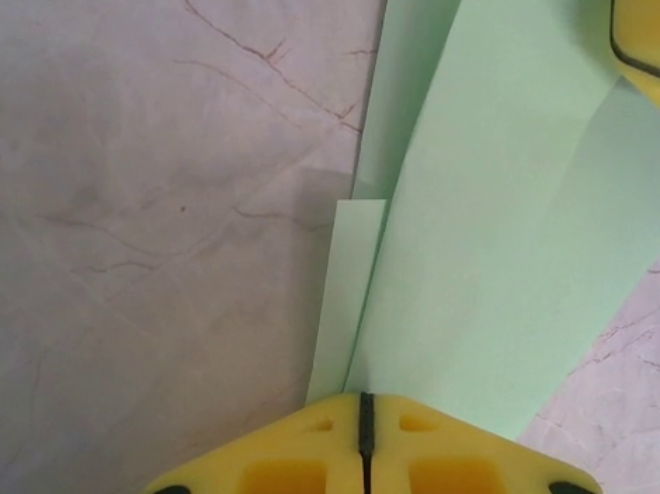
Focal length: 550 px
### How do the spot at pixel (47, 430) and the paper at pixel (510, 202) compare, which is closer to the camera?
The spot at pixel (47, 430)

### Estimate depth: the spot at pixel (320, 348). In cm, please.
9.1 cm

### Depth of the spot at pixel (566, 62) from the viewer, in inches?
3.8 in

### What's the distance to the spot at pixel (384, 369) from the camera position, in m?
0.097 m

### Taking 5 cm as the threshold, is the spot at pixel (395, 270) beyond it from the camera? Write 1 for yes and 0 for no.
1

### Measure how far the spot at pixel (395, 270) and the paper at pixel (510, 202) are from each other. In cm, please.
2.8 cm

